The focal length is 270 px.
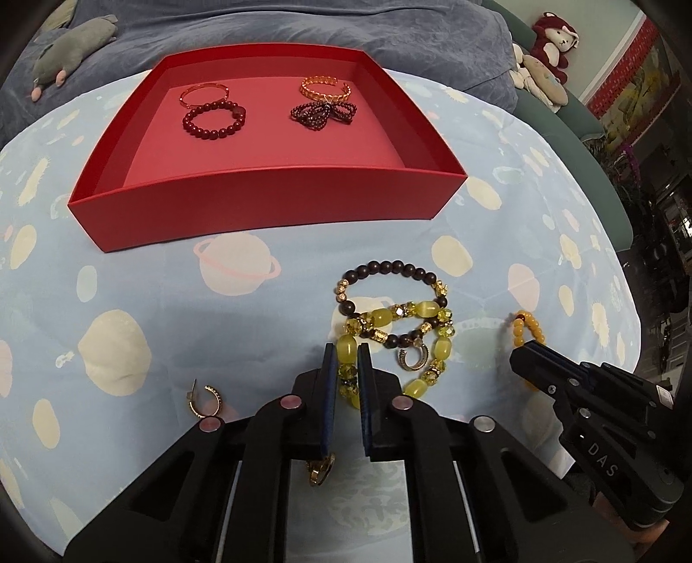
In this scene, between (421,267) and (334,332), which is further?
(421,267)

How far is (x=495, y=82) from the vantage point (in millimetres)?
761

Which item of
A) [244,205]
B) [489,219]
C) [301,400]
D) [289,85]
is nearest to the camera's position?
[301,400]

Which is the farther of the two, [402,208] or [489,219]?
[489,219]

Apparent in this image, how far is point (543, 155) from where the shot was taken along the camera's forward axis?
0.38 m

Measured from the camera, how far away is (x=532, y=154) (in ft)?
1.18

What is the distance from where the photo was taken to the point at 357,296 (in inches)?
6.05

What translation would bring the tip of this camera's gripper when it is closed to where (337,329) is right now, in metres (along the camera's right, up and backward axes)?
(-0.005, 0.009, -0.012)

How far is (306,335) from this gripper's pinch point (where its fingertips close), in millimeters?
22

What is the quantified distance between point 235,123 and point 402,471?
0.28 m

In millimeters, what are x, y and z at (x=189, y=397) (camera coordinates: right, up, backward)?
(-78, -58, -107)

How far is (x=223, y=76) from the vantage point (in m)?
0.22

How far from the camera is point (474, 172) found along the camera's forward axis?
0.820 feet

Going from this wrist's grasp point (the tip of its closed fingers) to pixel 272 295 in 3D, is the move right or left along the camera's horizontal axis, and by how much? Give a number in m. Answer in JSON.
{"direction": "left", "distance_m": 0.040}

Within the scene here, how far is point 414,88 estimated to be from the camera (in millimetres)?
328

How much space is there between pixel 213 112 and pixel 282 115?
7.0cm

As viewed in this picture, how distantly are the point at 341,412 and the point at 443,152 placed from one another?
0.18 meters

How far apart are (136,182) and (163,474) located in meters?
0.20

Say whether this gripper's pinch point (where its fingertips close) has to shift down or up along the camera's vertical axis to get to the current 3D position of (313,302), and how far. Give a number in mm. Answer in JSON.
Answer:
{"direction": "up", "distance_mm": 23}

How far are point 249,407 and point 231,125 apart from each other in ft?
0.69

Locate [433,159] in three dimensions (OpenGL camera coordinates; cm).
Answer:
(6.6, 9.3, -18.0)

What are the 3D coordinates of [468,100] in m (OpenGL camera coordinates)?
(0.230, 0.342, -0.379)

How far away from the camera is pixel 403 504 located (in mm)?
106

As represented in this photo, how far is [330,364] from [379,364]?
0.05 meters

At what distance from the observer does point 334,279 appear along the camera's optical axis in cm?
15.4

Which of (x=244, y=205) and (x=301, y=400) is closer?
(x=301, y=400)

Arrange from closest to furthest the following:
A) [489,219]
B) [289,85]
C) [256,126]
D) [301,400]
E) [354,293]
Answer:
[301,400], [354,293], [256,126], [489,219], [289,85]
